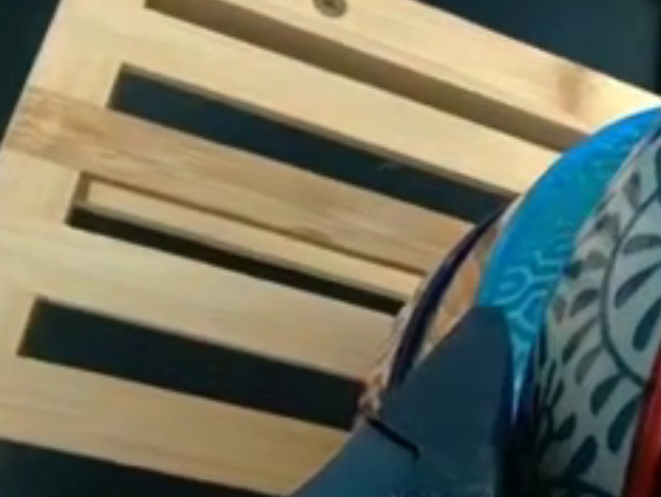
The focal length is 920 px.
### Ranking the spot at pixel (x=449, y=418) and the spot at pixel (x=194, y=58) by distance from the camera, which comes out farther?
the spot at pixel (x=194, y=58)

### Quick one: depth of the spot at pixel (x=83, y=29), in inches?
approx. 8.3 inches

### So how far is the spot at pixel (x=449, y=418) from the spot at pixel (x=194, y=58), in inches?
approx. 6.2 inches

### depth from camera for the spot at pixel (x=148, y=203)
(Unit: inches)
approx. 8.1 inches

### What's the z-distance of the spot at pixel (x=432, y=78) from the camera, in inches?
approx. 9.3 inches

### Is the spot at pixel (x=307, y=461) at less than 3 inches from the camera?
nope

### Depth reading at the spot at pixel (x=78, y=61), in inches?
approx. 8.2 inches

